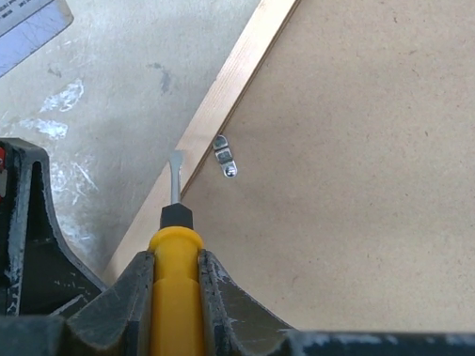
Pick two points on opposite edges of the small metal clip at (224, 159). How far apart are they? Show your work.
Actual size ≈ 2.2 cm
Opposite edges: (217, 137), (231, 176)
Apparent size = √((231 − 217)² + (176 − 137)²) = 41 px
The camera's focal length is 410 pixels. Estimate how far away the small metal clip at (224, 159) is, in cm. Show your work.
Distance from the camera = focal length × actual size ÷ apparent size = 410 × 2.2 ÷ 41 = 22.0 cm
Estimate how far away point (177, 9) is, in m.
0.223
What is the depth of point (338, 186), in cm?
20.1
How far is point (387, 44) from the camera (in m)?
0.191
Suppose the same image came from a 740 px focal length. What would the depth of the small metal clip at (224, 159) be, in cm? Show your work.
Distance from the camera = focal length × actual size ÷ apparent size = 740 × 2.2 ÷ 41 = 39.7 cm
